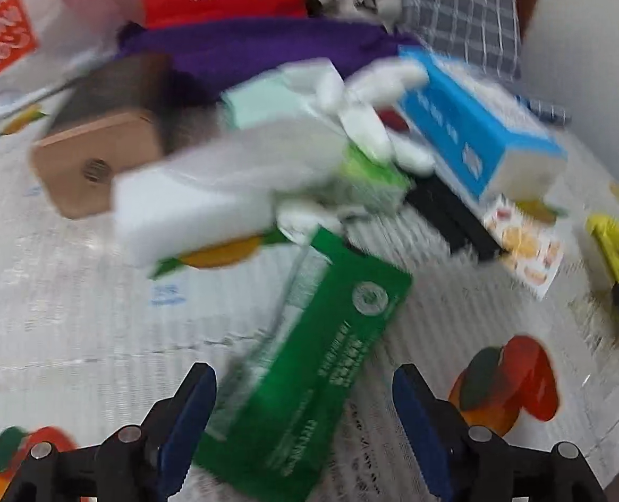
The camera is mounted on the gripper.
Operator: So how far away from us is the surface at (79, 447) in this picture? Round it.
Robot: The camera is 10 cm from the surface at (79, 447).
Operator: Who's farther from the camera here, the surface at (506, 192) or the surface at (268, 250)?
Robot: It's the surface at (506, 192).
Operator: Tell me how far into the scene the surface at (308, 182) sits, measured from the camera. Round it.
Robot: Close to 16 cm.
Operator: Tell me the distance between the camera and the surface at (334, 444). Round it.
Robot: I'd estimate 12 cm.
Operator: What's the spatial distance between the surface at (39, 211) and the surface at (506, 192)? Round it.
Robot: I'd say 34 cm.
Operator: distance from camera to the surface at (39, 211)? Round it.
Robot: 18 cm.
